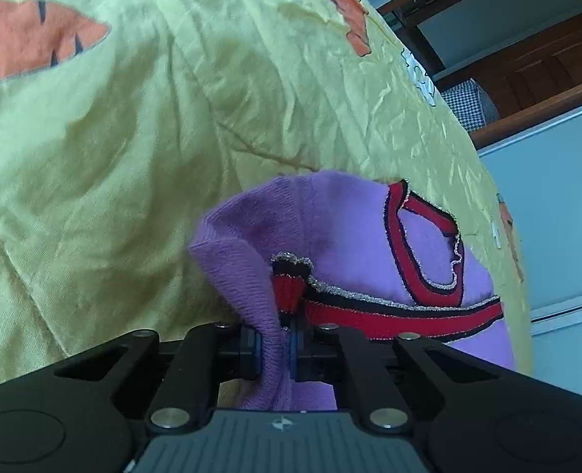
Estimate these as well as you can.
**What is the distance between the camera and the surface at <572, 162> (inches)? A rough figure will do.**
about 42 inches

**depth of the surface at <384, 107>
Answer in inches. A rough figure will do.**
about 14 inches

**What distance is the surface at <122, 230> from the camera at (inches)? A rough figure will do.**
about 5 inches

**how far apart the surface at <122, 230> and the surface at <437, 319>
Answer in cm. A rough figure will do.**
about 25 centimeters

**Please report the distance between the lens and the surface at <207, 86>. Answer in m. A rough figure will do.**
about 0.18 meters

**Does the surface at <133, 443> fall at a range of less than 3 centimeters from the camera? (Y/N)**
N

